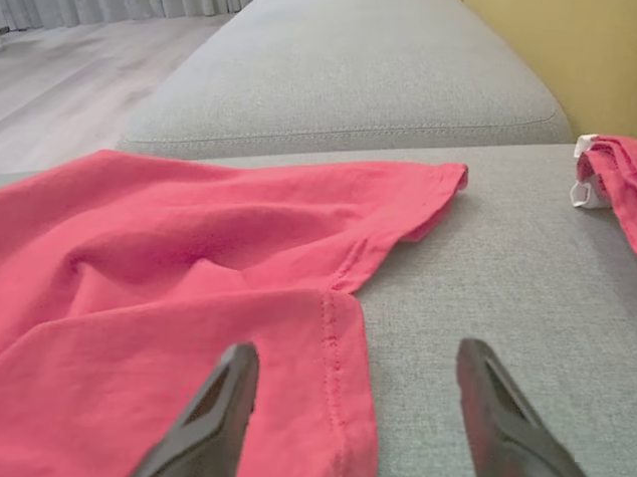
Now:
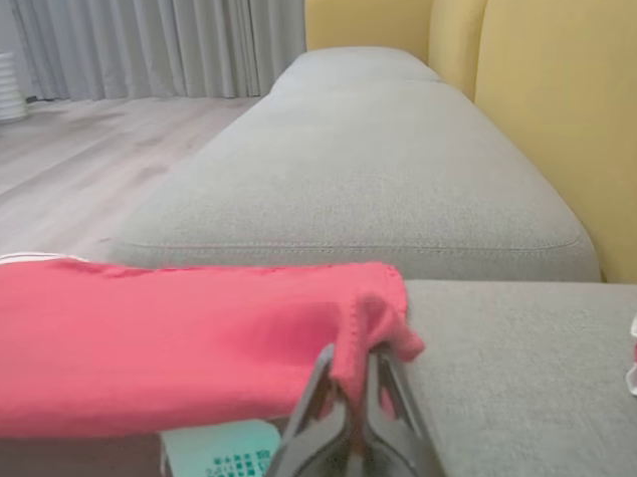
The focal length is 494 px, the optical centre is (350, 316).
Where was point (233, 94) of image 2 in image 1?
[213, 12]
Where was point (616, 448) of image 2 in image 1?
[555, 238]
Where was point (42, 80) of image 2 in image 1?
[13, 9]
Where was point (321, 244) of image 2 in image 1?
[312, 130]
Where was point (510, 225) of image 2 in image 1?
[490, 104]
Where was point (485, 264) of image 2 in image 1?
[466, 141]
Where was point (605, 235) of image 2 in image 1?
[581, 113]
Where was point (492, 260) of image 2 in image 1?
[473, 137]
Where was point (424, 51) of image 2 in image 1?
out of view
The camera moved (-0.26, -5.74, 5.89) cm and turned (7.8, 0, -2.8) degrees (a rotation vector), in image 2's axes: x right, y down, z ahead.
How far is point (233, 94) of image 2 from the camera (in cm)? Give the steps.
In image 1: (213, 12)
Lens distortion: small
Corrected for the turn = (213, 12) rotated by (-7.8, 0, 2.8) degrees = (235, 92)
Disparity in x = 235 − 233 = 2 px, too small to triangulate
Estimated depth ≈ 344.2 cm
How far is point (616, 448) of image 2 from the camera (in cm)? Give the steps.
In image 1: (555, 238)
Lens distortion: small
Corrected for the turn = (555, 238) rotated by (-7.8, 0, 2.8) degrees = (555, 316)
Disparity in y = 316 − 448 = -132 px
Pixels from centre = 316 − 316 = 0 px
Depth = (focal length × move down − pixels from centre × move ahead) ÷ disparity = (494 × (-5.74) − 0 × 5.89) ÷ (-132) = (-2835.56 − 0) ÷ (-132) = -2835.56 ÷ (-132) = 21.5 cm
